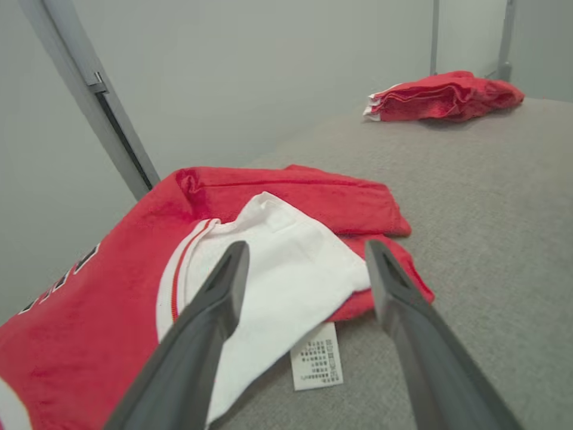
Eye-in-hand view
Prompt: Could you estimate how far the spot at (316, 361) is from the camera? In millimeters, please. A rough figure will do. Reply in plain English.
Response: The range from the camera to the spot at (316, 361) is 145 millimetres.

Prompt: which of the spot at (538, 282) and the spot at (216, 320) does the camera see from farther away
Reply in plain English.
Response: Of the two, the spot at (538, 282) and the spot at (216, 320), the farther is the spot at (538, 282).

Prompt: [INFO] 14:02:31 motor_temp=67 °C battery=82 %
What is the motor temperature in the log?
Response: 67 °C

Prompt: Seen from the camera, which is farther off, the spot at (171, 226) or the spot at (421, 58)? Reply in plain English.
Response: When the spot at (171, 226) and the spot at (421, 58) are compared by camera distance, the farther is the spot at (421, 58).

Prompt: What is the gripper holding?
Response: The gripper's jaws are open and don't appear to be holding anything.

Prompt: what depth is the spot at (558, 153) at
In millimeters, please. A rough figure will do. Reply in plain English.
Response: The spot at (558, 153) appears at a camera distance of 269 millimetres.

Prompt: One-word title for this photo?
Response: Laundry

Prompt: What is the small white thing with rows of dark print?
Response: It is a tag attached to the clothing.

